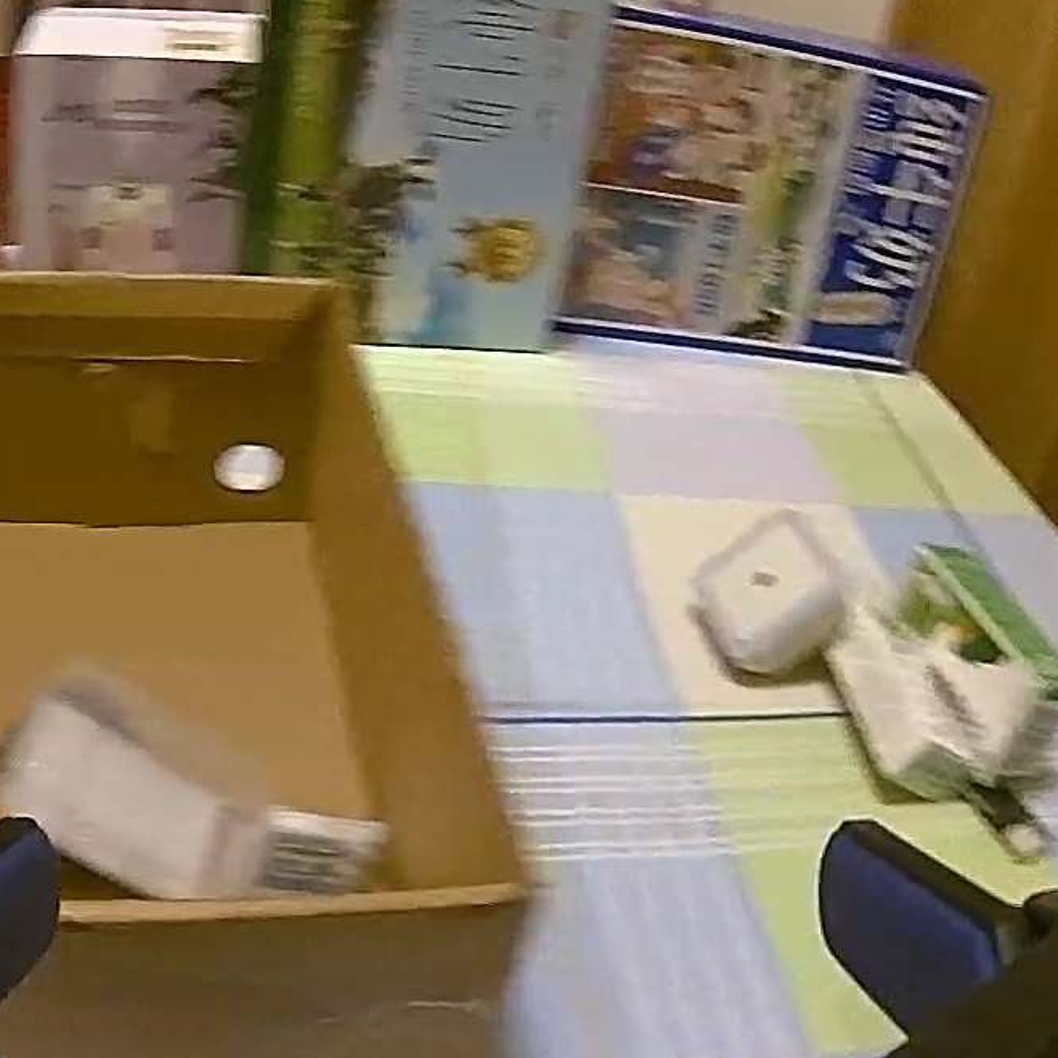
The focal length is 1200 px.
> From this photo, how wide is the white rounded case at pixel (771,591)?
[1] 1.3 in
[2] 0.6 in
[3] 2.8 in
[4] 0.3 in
3
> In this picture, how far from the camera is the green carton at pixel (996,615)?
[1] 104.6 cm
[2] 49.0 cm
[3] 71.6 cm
2
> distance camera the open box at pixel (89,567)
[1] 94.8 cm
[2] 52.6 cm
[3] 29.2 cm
2
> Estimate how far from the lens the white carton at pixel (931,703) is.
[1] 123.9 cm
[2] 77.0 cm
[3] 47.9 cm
3
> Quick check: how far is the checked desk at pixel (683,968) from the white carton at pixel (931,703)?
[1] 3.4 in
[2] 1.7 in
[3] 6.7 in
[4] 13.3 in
3
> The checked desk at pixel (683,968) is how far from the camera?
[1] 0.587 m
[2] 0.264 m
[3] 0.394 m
3
